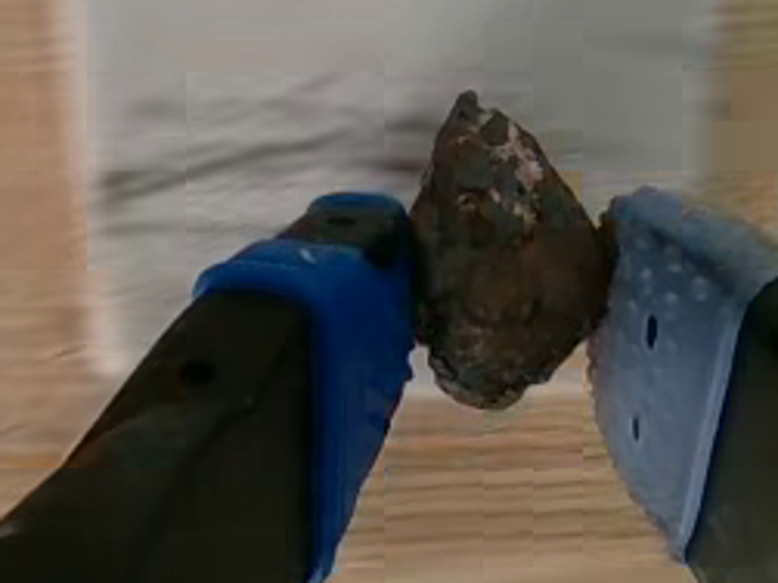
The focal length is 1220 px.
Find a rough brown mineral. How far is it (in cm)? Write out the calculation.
Pixel: (512, 249)
Edges: (417, 253), (606, 247)
Size in pixels = √((606 − 417)² + (253 − 247)²) = 189 px
Actual size ≈ 2.0 cm
Distance from the camera = focal length × actual size / size in pixels = 1220 × 2.0 / 189 = 12.9 cm
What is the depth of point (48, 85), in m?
0.122
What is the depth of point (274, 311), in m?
0.109
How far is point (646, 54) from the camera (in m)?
0.111
